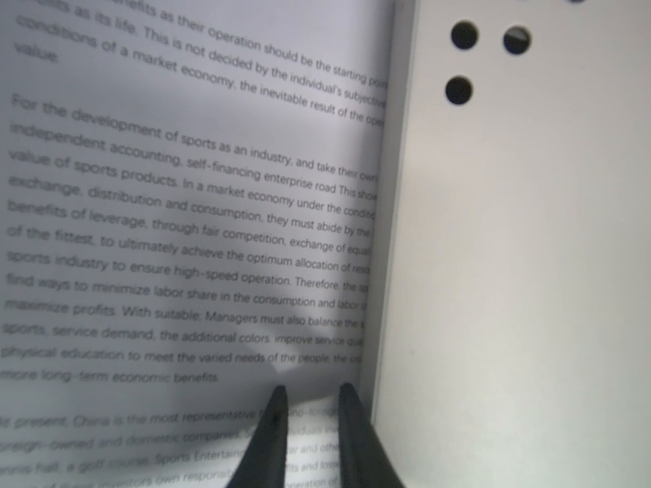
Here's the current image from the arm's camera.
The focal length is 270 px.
**Find a white sheet. Give the pixel, then the depth in metres.**
175,212, 0.082 m

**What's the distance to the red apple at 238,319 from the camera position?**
This photo doesn't show any red apple.

